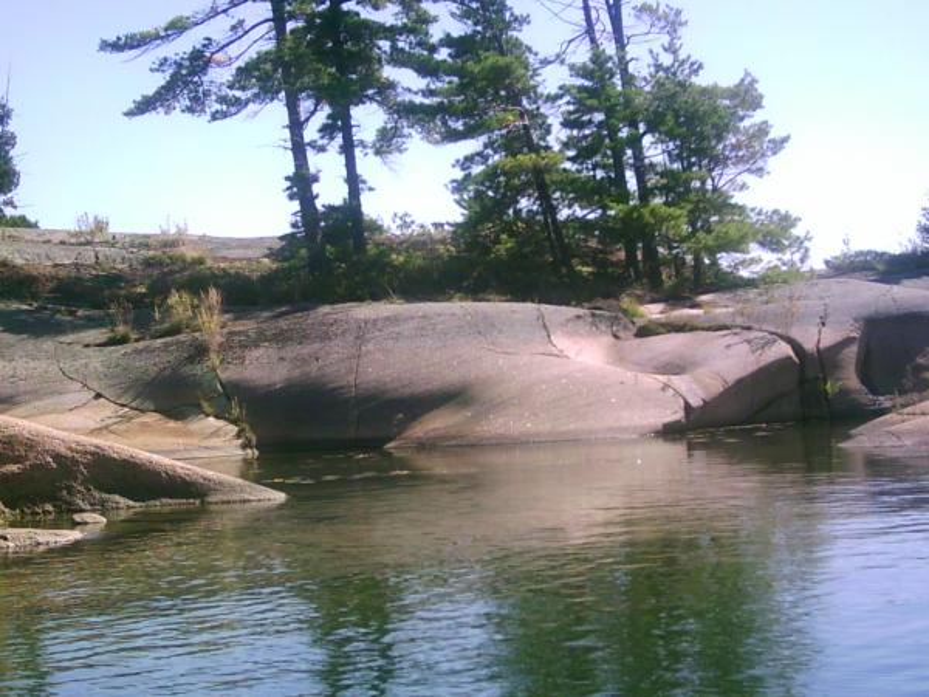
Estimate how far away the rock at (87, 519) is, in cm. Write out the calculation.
Edges: (72, 520), (106, 518)
True size ~ 32.4 cm
Size in the image = sqrt((106 - 72)**2 + (520 - 518)**2) = 34 px
Focal length ~ 1230 px
Depth = focal length * true size / size in the image = 1230 * 32.4 / 34 = 1172.1 cm
